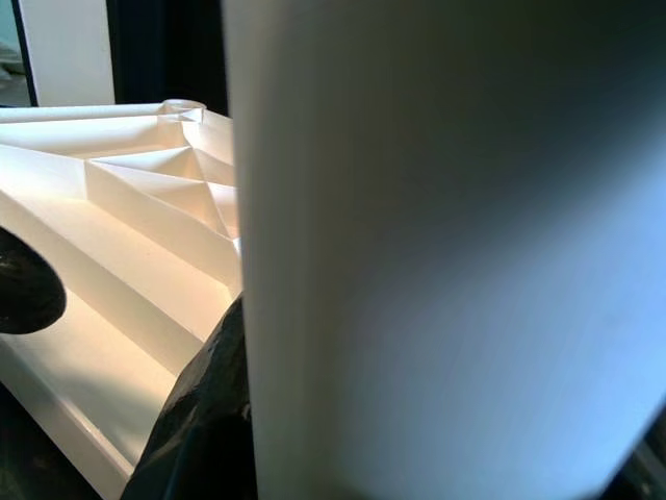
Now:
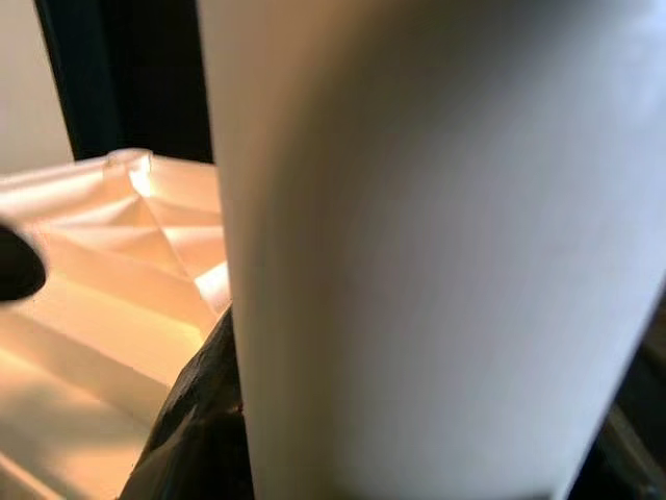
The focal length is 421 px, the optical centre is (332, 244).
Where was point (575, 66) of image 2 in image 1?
out of view
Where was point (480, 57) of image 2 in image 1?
out of view
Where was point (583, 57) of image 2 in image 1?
out of view
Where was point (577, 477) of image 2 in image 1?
out of view
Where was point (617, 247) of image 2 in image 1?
out of view
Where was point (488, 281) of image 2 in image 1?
out of view
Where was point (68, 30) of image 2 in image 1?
out of view
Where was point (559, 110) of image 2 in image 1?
out of view
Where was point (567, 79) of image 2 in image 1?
out of view
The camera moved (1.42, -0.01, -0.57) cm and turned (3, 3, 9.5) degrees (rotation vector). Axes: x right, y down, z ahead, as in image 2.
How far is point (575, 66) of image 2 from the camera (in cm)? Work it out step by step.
Match in image 1: out of view, so can't triangulate
Estimated depth ≈ 4.1 cm
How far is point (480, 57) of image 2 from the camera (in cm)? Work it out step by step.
Match in image 1: out of view, so can't triangulate
Estimated depth ≈ 4.0 cm
